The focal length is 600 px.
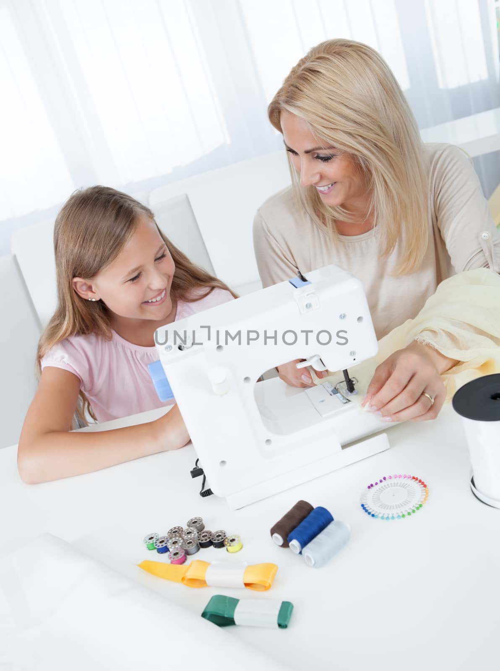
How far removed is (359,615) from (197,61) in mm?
3355

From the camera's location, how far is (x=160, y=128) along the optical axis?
3.54m

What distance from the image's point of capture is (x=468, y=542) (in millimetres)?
780

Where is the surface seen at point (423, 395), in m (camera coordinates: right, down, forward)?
(0.29, 0.10, 1.02)

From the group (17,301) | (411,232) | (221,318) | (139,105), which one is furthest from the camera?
(139,105)

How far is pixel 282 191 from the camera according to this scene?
68.1 inches

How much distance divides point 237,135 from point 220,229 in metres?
1.12

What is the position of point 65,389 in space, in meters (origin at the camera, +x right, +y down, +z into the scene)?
(-0.45, 0.13, 1.48)

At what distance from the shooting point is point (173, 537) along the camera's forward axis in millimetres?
941

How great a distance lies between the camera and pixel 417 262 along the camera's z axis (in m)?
1.53

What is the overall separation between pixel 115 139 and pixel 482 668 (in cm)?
346

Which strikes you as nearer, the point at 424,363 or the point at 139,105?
the point at 424,363

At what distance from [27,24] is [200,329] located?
3.11 m

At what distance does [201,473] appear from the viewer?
108cm

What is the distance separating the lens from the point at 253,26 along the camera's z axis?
3.43m

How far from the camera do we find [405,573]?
2.50ft

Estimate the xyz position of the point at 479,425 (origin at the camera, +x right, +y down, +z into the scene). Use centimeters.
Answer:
(29, 11, 75)

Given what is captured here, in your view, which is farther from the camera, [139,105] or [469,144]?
[139,105]

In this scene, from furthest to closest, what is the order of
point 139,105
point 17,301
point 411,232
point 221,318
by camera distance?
1. point 139,105
2. point 17,301
3. point 411,232
4. point 221,318

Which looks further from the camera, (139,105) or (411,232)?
(139,105)

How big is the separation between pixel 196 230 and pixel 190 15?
1475 mm

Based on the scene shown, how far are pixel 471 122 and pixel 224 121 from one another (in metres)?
1.41

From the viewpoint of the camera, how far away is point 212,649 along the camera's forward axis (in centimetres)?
66
